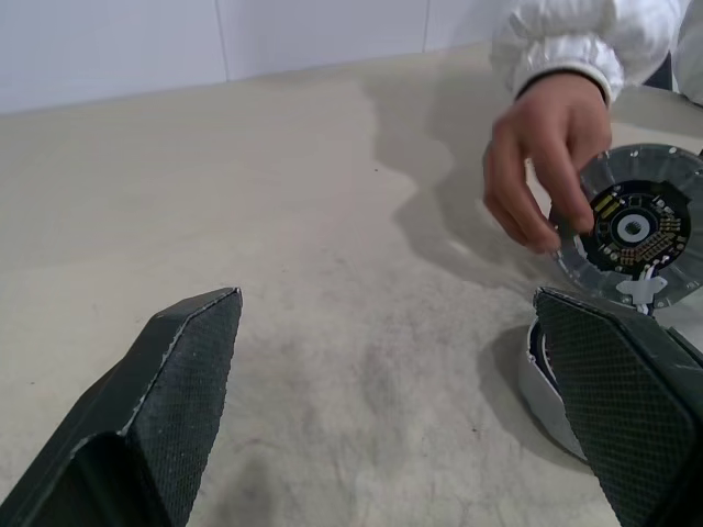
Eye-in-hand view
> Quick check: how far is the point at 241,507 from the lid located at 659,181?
Approximately 0.244 m.
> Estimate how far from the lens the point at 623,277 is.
Approximately 0.225 m.
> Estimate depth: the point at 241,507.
Approximately 0.172 m.
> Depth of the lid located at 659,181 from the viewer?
Approximately 0.208 m.
